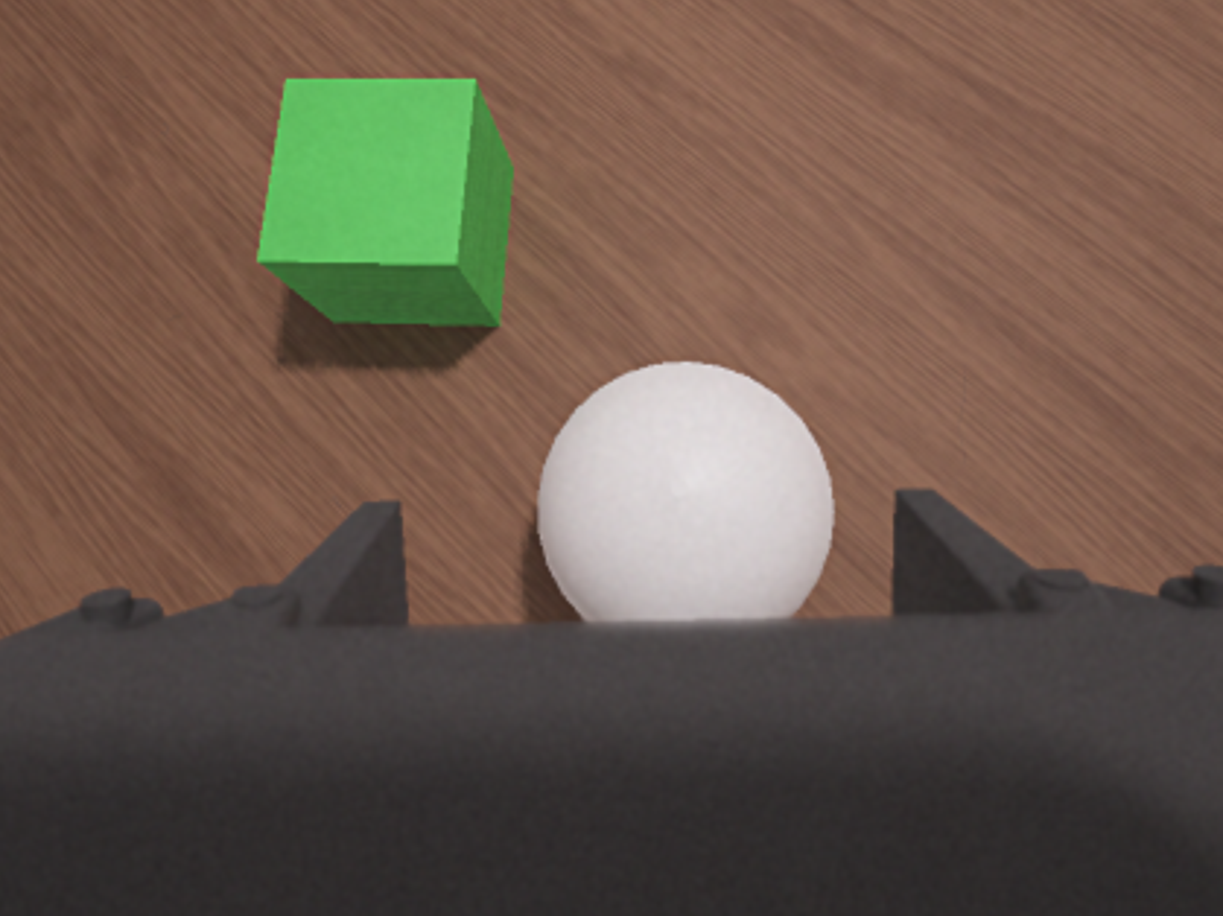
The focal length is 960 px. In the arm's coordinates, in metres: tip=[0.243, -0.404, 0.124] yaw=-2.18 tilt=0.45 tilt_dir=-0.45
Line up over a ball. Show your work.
Ball: pixel (684, 500)
Where the gripper would land: (665, 583)
Error right in the image ≈ 0.004 m
Error up in the image ≈ 0.015 m
Image right, in the arm's axes = (cos(yaw), sin(yaw)) = (cos(-2.18), sin(-2.18)) = (-0.572, -0.820)
Image up, in the arm's axes = (-sin(yaw), cos(yaw)) = (0.820, -0.572)
Move = error right × image right + error up × image up = 0.004 × (-0.572, -0.820) + 0.015 × (0.820, -0.572) = (0.010, -0.012) m
Target = tip + move = (0.243, -0.404) + (0.010, -0.012) = (0.253, -0.416) m
Length of the move = √(0.010² + (-0.012)²) = 0.016 m
Lined up to begin with (within 0.02 m)? 0.016 < 0.02, so yes
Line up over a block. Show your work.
Block: pixel (389, 202)
Where the gripper would land: (665, 583)
Error right in the image ≈ -0.064 m
Error up in the image ≈ 0.091 m
Image right, in the arm's axes = (cos(yaw), sin(yaw)) = (cos(-2.18), sin(-2.18)) = (-0.572, -0.820)
Image up, in the arm's axes = (-sin(yaw), cos(yaw)) = (0.820, -0.572)
Move = error right × image right + error up × image up = -0.064 × (-0.572, -0.820) + 0.091 × (0.820, -0.572) = (0.111, 0.000) m
Target = tip + move = (0.243, -0.404) + (0.111, 0.000) = (0.354, -0.404) m
Length of the move = √(0.111² + 0.000²) = 0.111 m
Lined up to begin with (within 0.02 m)? 0.111 ≥ 0.02, so no
